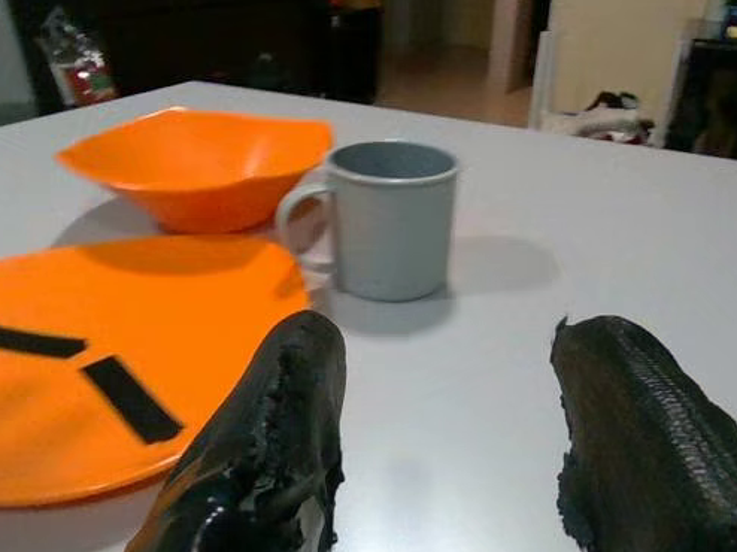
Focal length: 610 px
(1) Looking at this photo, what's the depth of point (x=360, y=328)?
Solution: 345 mm.
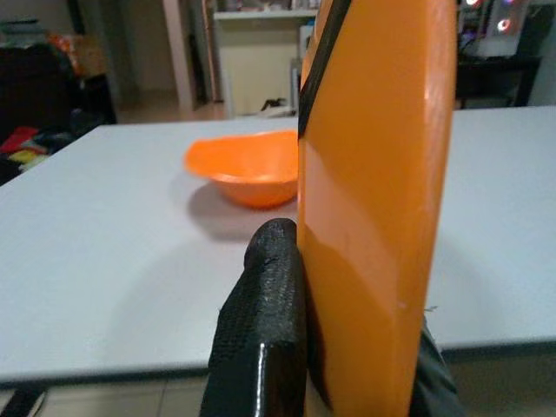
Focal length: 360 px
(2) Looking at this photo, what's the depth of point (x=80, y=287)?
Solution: 301 mm.
